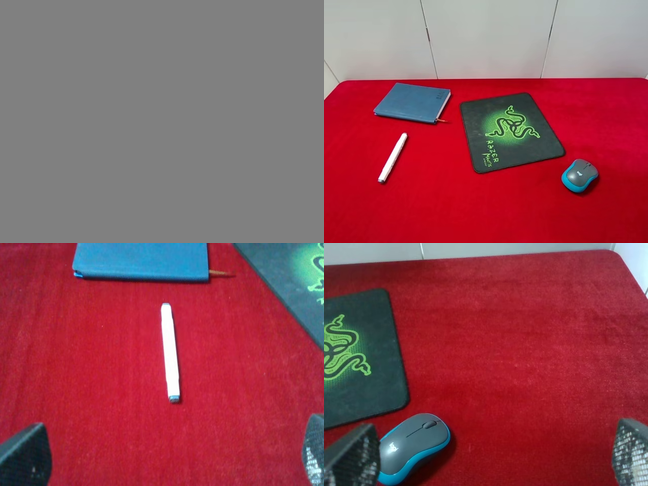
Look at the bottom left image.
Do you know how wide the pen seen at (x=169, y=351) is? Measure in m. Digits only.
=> 0.019
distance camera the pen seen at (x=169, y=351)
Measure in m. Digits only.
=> 0.365
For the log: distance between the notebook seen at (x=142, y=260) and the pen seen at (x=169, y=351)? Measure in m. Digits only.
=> 0.181
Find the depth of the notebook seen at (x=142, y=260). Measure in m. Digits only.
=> 0.437
